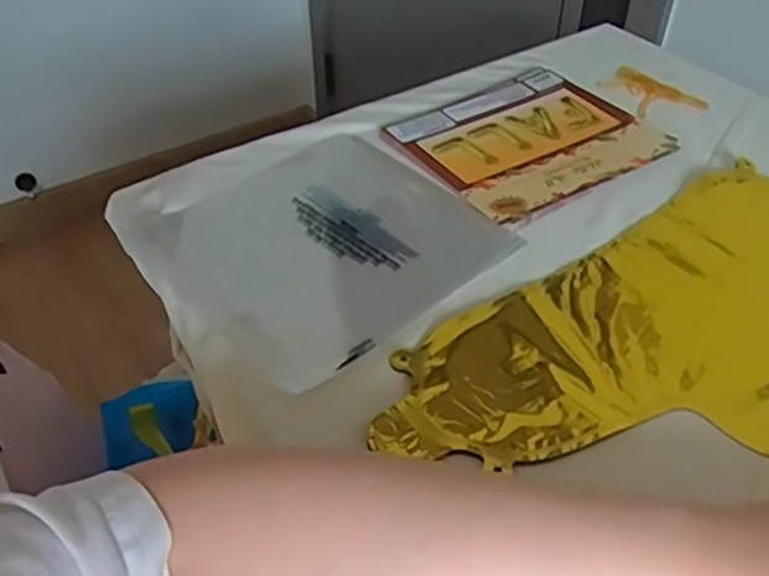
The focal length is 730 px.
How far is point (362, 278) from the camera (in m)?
0.52
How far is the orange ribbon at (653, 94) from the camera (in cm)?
68.6
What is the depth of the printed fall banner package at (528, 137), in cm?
62.5
